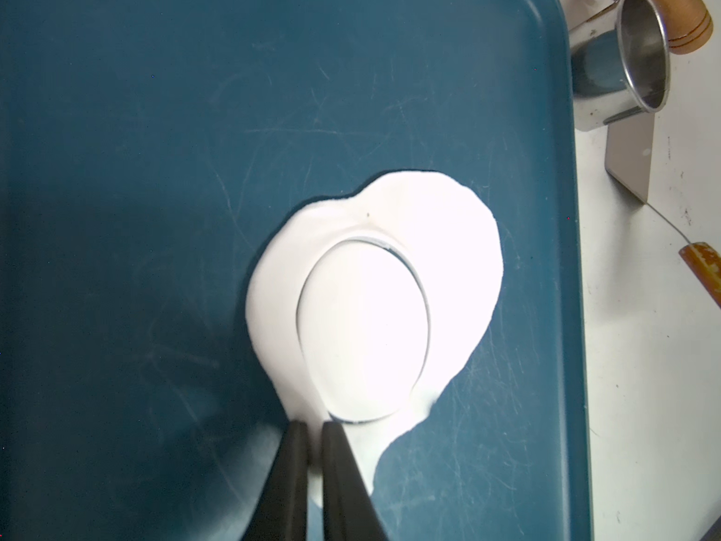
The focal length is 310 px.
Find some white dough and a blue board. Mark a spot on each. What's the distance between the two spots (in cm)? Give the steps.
White dough: at (368, 303), depth ≈ 12.3 cm
Blue board: at (151, 115), depth ≈ 9.6 cm
Gap in the image plane ≈ 9.1 cm
Depth gap = 12.3 − 9.6 = 2.7 cm
Straight-line distance = √(gap in the image plane² + depth gap²) = √(9.1² + 2.7²) = 9.5 cm
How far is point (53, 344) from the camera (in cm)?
8.4
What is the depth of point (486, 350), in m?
0.157
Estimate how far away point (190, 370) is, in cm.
9.8
